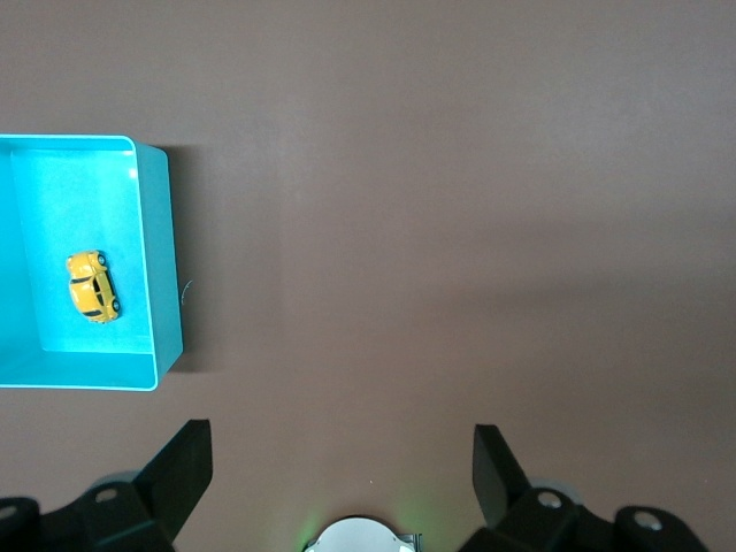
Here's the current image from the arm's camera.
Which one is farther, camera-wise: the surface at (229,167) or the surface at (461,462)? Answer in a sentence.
In this photo, of the surface at (229,167) and the surface at (461,462), the more distant one is the surface at (461,462).
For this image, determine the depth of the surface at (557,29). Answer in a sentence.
From where the picture was taken, the surface at (557,29) is about 57.0 centimetres away.
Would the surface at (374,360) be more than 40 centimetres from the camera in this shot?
yes
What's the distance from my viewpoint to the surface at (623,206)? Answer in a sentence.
The surface at (623,206) appears at a camera distance of 61.9 centimetres.
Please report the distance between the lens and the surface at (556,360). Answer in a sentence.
The surface at (556,360) has a depth from the camera of 67.2 centimetres.
